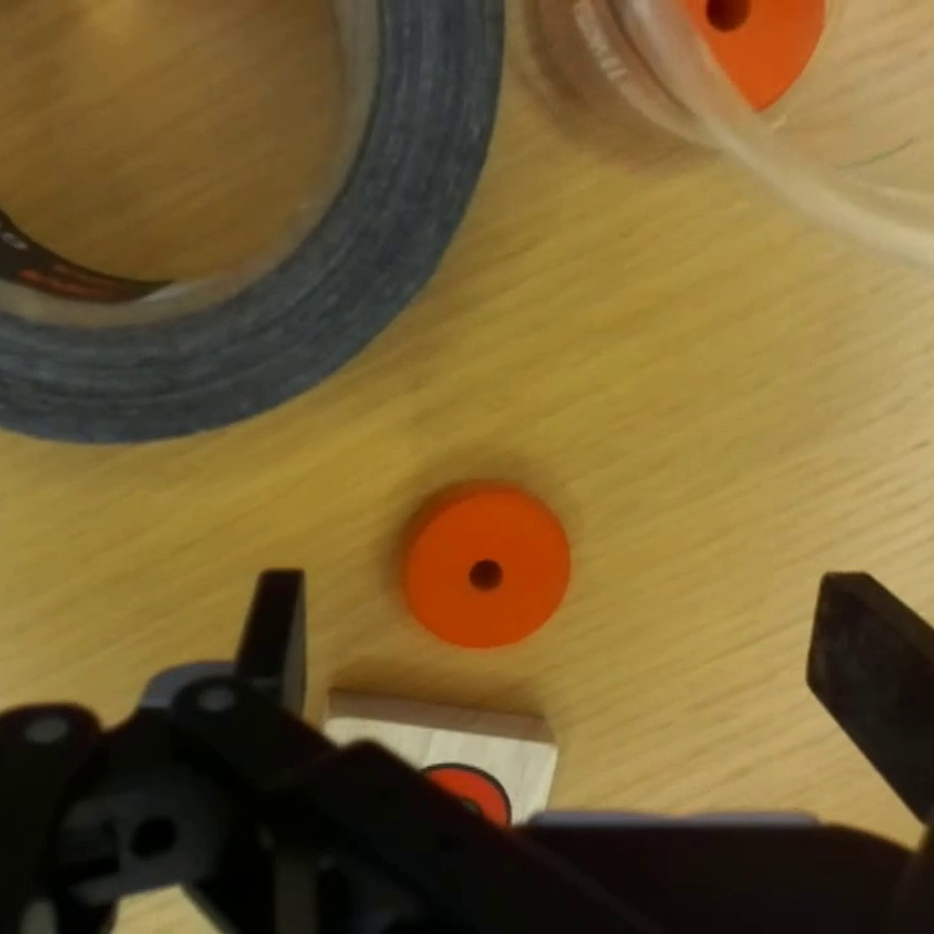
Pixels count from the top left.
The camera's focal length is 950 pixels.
Q1. Scanning the photo from top to bottom, do you reach the tape roll before the orange token located at [485, 566]?
A1. yes

Q2. Rotate the picture so its left edge becomes the top. Is the orange token located at [485, 566] now below or above the tape roll?
A2. below

Q3. Suppose the planner mirrors the frame horizontally. Which side, left or right, holds the tape roll?
A3. right

Q4. If the picture were flipped upside down, would the orange token located at [485, 566] be below the tape roll?
A4. no

